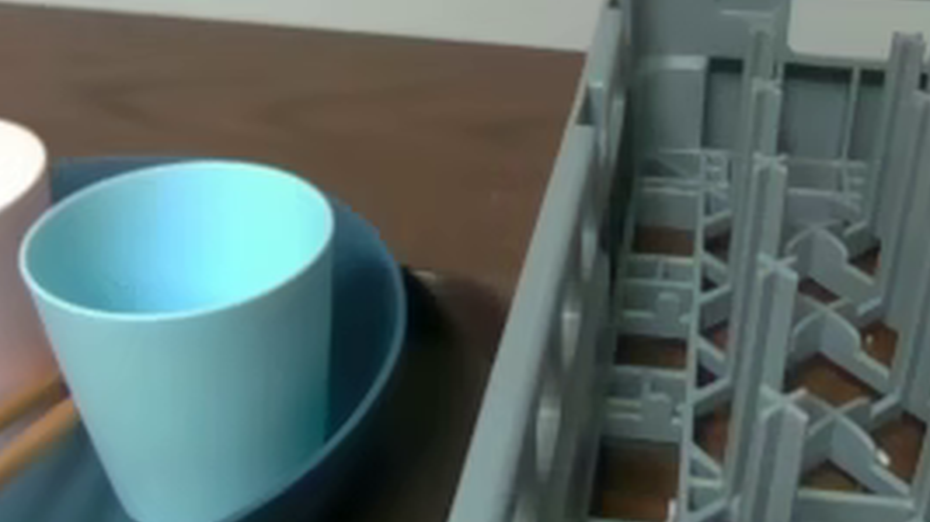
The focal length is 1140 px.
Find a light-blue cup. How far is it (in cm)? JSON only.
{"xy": [179, 255], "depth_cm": 31.4}
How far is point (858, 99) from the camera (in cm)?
46.2
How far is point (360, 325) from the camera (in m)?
0.34
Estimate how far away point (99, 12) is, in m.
0.64
